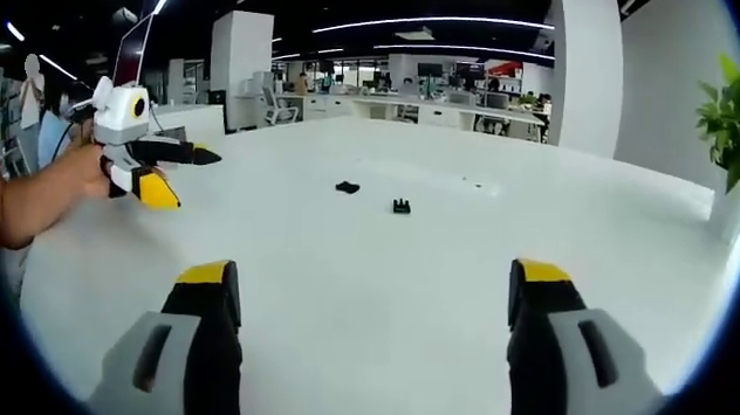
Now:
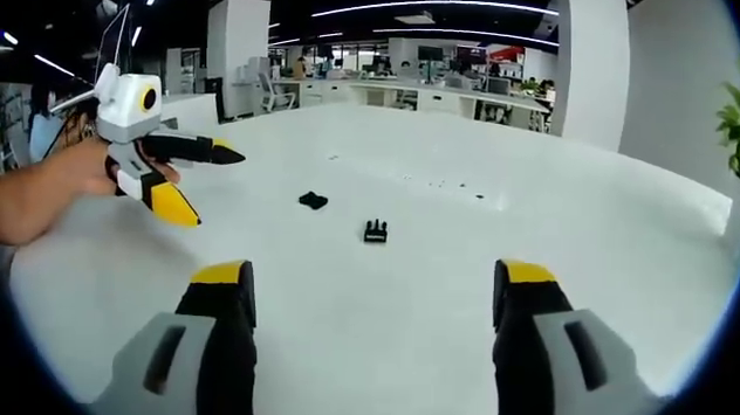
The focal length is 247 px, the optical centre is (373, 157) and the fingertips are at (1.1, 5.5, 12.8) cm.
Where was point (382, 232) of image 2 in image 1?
[407, 209]
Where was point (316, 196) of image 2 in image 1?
[348, 187]
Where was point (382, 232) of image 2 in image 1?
[407, 209]
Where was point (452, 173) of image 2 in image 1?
[458, 176]
